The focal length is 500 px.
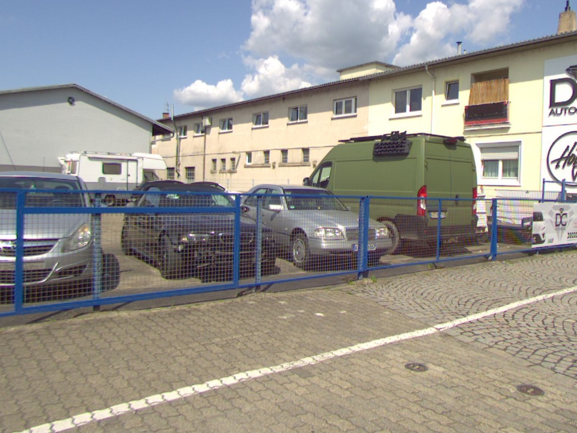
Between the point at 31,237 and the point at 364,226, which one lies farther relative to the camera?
the point at 364,226

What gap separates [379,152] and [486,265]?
3.29 m

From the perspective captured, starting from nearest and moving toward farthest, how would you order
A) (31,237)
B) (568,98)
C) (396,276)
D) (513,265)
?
1. (31,237)
2. (396,276)
3. (513,265)
4. (568,98)

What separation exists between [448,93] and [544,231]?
41.8 feet

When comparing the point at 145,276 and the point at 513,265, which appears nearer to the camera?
the point at 145,276

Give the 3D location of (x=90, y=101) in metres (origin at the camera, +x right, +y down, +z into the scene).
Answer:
(-12.84, -7.25, 32.64)

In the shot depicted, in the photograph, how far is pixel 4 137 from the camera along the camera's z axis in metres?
29.9

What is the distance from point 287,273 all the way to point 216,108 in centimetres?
3130

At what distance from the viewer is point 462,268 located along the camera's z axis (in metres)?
8.91

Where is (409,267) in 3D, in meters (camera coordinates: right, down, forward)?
(2.20, 0.89, 8.94)

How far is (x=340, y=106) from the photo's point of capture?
3081 cm

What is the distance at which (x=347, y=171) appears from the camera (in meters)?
11.8

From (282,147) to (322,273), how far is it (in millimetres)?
25519

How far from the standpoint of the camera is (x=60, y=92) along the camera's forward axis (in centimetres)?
3154

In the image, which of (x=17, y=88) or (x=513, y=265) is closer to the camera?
(x=513, y=265)

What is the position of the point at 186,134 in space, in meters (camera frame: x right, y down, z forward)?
(-8.78, -6.84, 43.09)

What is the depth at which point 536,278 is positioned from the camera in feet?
26.3

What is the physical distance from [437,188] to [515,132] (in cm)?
1177

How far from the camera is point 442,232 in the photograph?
29.1ft

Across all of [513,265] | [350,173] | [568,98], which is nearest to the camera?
[513,265]

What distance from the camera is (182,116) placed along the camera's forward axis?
4380 cm

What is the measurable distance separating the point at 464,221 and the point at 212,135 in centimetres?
3239

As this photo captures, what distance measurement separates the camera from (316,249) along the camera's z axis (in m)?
8.36
